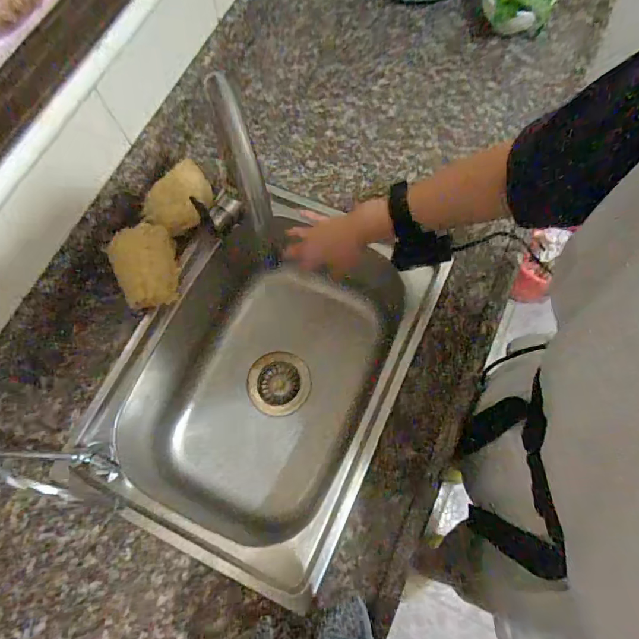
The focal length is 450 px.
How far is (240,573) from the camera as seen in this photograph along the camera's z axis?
51.0cm

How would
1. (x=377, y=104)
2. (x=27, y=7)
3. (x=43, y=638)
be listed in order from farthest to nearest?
(x=377, y=104) → (x=27, y=7) → (x=43, y=638)

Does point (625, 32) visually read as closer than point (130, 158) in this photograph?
No

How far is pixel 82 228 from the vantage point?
589mm

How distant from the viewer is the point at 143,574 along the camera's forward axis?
1.680 feet

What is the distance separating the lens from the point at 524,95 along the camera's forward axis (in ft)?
2.304

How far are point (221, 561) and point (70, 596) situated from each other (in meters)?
0.172

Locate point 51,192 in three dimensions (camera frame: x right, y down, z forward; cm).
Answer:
(-33.5, -15.8, 56.5)

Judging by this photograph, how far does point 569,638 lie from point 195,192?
68.2cm

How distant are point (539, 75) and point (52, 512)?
3.036 feet

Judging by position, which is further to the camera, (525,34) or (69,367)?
(525,34)

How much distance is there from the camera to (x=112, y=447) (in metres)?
0.582

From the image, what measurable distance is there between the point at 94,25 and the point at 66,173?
0.576ft

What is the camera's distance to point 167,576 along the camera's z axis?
511 millimetres

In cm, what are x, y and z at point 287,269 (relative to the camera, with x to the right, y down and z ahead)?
(-4.9, -7.6, 68.4)

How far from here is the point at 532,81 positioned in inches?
28.25

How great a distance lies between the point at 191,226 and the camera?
0.622 metres

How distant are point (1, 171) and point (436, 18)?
0.707 m

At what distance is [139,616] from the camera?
49.9cm

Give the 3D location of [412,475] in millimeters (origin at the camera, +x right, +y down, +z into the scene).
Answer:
(110, 184, 535)

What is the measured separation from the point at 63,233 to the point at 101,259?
65mm

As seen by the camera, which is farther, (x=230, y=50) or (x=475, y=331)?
(x=230, y=50)

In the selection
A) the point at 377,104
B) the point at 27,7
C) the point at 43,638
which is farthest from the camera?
the point at 377,104
